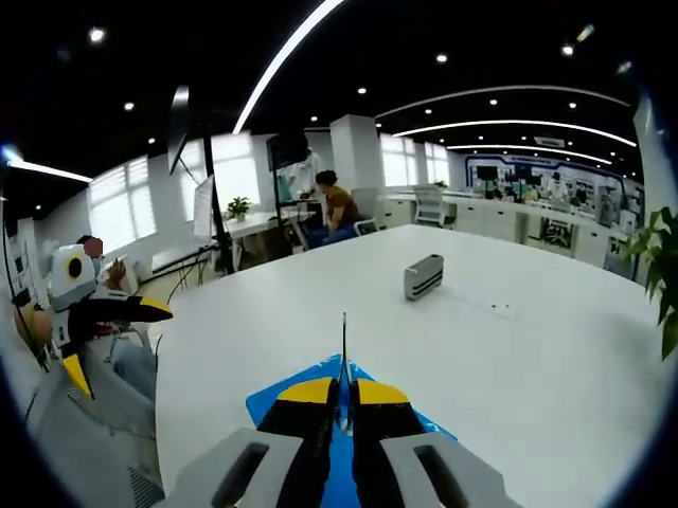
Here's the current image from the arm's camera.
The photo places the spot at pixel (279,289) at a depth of 0.5 m.
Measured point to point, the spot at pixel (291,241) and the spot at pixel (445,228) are 1.8 m apart.
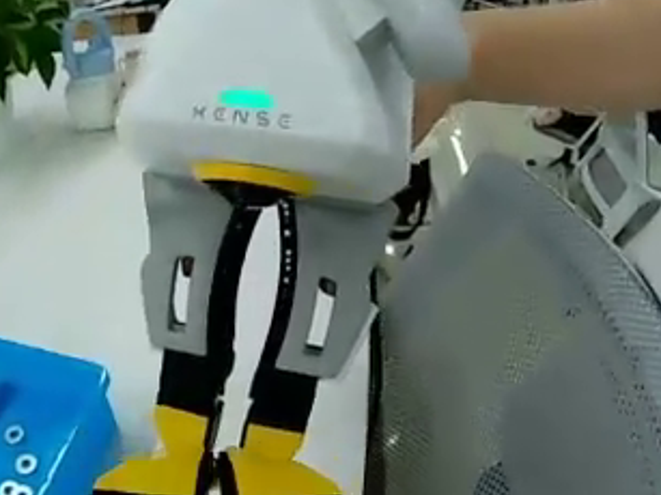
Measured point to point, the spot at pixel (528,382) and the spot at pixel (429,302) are 0.1 m apart.
